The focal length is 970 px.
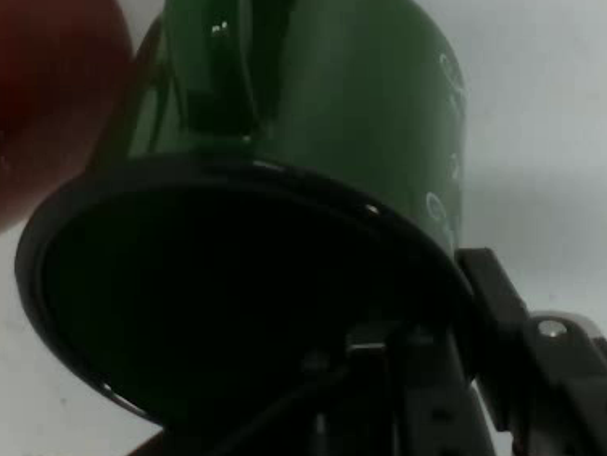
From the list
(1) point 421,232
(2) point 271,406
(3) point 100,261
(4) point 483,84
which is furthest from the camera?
(4) point 483,84

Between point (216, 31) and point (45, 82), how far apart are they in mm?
91

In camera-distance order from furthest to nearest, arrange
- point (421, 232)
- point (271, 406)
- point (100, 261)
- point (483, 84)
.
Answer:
point (483, 84) → point (100, 261) → point (421, 232) → point (271, 406)

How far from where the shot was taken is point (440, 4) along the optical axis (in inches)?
9.59

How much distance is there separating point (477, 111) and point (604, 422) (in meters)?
0.14

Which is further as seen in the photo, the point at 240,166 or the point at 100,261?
the point at 100,261

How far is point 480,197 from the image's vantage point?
25.9cm

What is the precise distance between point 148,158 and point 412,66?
0.07m

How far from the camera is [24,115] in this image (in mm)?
212

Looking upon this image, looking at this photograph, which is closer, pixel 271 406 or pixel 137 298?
pixel 271 406

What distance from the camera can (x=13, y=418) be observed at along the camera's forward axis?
1.058ft

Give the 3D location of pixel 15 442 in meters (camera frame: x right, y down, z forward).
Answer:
(-0.095, 0.071, 0.326)

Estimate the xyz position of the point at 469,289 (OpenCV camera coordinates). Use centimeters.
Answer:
(2.9, 1.1, 17.1)

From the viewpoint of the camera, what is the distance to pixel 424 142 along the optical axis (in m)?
0.18

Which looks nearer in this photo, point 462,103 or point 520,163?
point 462,103

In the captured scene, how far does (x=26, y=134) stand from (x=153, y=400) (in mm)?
64

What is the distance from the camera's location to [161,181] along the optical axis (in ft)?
0.49

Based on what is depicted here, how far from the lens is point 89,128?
0.810 feet

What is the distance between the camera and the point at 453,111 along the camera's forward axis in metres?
0.21

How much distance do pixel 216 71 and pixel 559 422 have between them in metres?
0.07

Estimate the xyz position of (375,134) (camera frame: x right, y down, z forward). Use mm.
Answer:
(13, -16, 169)

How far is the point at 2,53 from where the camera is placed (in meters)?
0.21

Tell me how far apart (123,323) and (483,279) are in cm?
7.9
